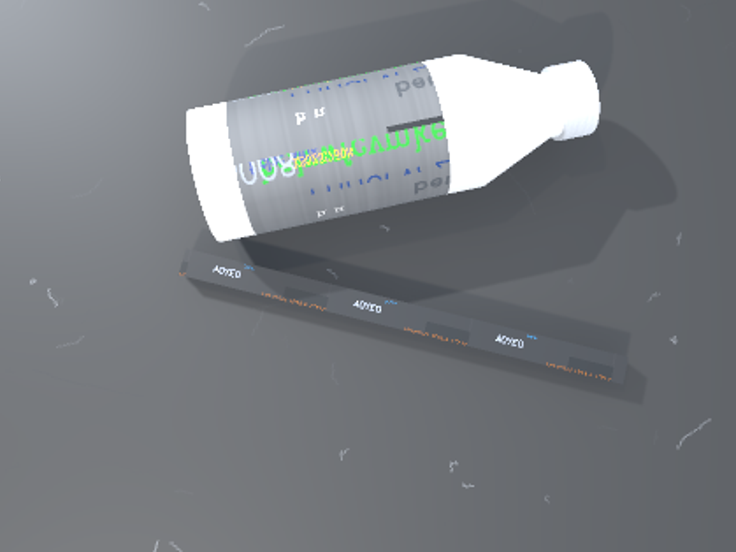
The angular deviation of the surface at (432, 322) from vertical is 90°.
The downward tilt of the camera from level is 86°.
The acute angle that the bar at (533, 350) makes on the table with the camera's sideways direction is 14°.
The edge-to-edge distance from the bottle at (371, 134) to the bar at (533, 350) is 0.3 in.
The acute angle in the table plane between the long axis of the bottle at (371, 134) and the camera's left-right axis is 12°.
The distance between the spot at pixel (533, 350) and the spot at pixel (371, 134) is 4.5 in.
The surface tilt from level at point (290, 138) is 2°.
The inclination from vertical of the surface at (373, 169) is 54°.
